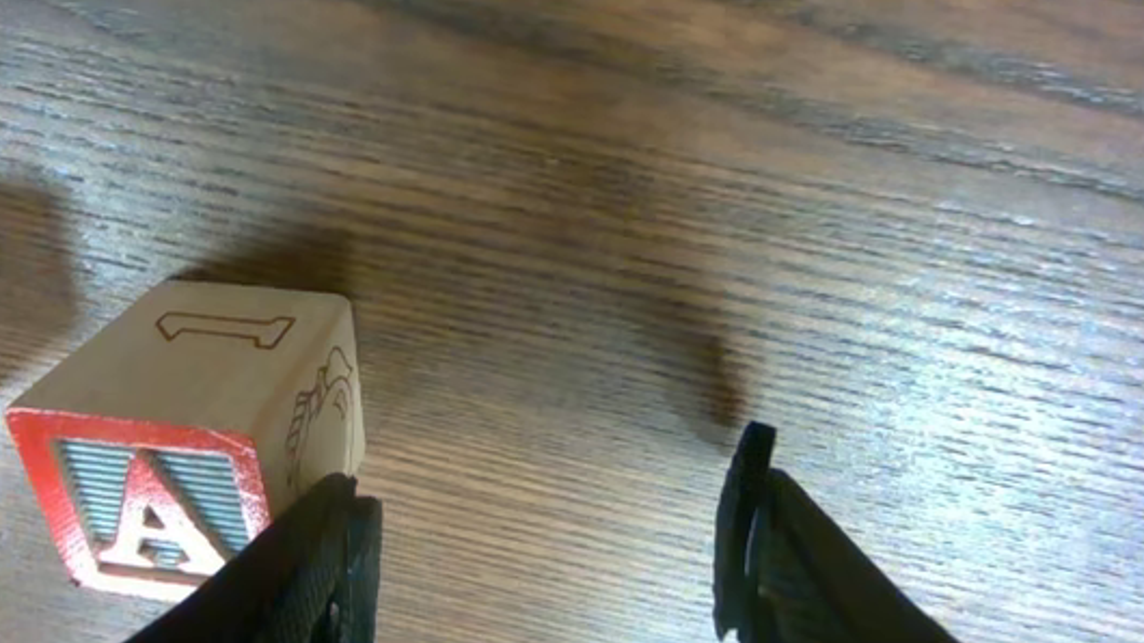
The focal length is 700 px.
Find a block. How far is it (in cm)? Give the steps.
Pixel: (193, 419)
Edge pixels: (50, 529), (350, 310)
Size in the image = √((350 − 50)² + (529 − 310)²) = 371 px
Physical size ≈ 4.6 cm
Distance = focal length × physical size ÷ size in the image = 700 × 4.6 ÷ 371 = 8.7 cm
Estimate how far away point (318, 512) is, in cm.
7.7
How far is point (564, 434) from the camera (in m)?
0.106
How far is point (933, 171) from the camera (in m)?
0.081
